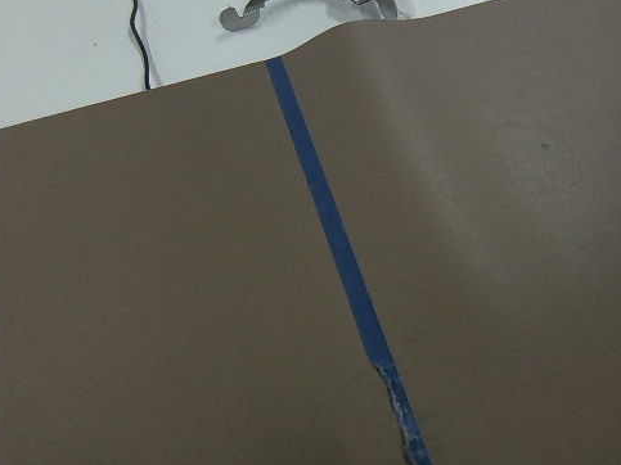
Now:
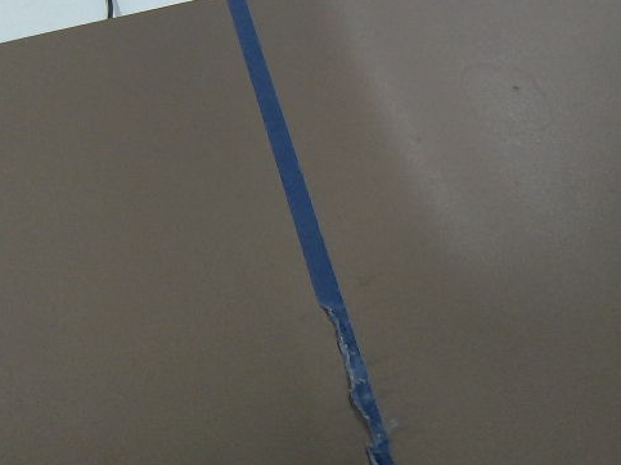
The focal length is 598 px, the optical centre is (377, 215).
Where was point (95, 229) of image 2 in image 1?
[156, 294]
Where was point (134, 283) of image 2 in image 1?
[196, 346]
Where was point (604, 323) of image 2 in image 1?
out of view
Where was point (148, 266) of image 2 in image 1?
[208, 329]
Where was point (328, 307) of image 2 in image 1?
[379, 366]
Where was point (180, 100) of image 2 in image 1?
[229, 167]
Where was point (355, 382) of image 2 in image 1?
[409, 438]
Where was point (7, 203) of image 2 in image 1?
[72, 271]
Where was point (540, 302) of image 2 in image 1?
[580, 356]
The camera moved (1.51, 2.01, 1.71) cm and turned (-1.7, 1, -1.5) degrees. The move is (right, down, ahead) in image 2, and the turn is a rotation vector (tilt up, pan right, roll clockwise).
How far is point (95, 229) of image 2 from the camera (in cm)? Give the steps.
In image 1: (156, 294)
Lens distortion: small
Without the rotation = (156, 294) rotated by (1.7, -1, 1.5) degrees = (143, 271)
Shift in x = 143 − 95 = 48 px
Pixels from centre = 143 − 377 = -234 px
Depth = (focal length × move right − pixels from centre × move ahead) / shift = (598 × 1.51 − (-234) × 1.71) / 48 = (902.98 − (-400.14)) / 48 = 1303.12 / 48 = 27.1 cm
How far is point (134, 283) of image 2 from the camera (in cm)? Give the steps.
In image 1: (196, 346)
Lens distortion: small
Without the rotation = (196, 346) rotated by (1.7, -1, 1.5) degrees = (183, 323)
Shift in x = 183 − 134 = 49 px
Pixels from centre = 183 − 377 = -194 px
Depth = (focal length × move right − pixels from centre × move ahead) / shift = (598 × 1.51 − (-194) × 1.71) / 49 = (902.98 − (-331.74)) / 49 = 1234.72 / 49 = 25.2 cm
